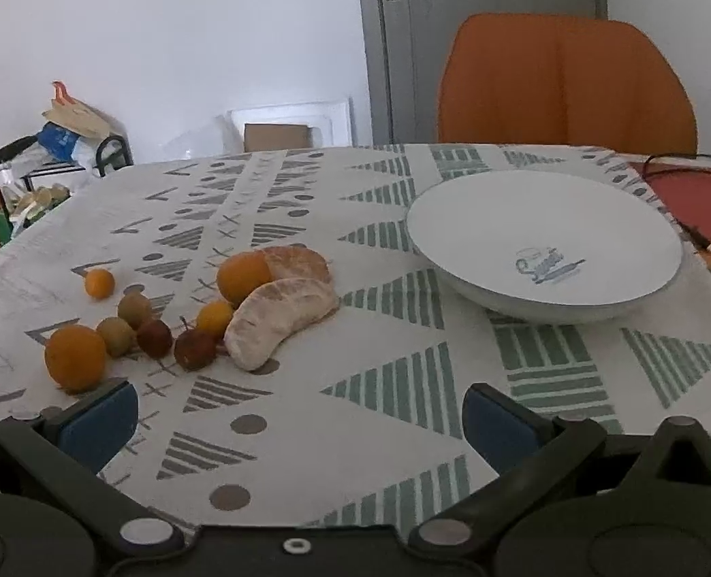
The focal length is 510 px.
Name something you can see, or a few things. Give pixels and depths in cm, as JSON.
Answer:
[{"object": "big orange", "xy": [75, 357], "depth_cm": 27.1}, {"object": "orange chair", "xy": [566, 84], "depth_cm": 80.0}, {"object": "white bowl", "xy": [545, 243], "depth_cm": 38.6}]

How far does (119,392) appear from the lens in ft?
0.39

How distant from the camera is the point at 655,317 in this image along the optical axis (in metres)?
0.30

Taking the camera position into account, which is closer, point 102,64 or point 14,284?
point 14,284

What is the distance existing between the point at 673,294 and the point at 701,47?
107.5 cm

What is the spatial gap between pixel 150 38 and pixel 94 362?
1.84 m

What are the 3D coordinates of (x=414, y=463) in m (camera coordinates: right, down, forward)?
(0.029, 0.083, 0.233)

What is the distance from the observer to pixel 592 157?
55.6 centimetres

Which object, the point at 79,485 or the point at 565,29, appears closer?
the point at 79,485

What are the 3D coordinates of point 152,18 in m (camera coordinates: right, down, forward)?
(-0.753, -1.036, 1.634)

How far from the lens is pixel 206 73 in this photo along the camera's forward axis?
1749 mm

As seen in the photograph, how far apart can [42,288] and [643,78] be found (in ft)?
3.09

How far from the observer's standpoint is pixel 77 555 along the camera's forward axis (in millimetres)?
47

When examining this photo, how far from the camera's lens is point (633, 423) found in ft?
0.78

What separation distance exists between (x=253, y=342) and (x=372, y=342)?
0.239 feet

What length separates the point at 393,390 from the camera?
27.6 cm

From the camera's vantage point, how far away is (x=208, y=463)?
23.6 centimetres

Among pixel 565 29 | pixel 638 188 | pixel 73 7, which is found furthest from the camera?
pixel 73 7
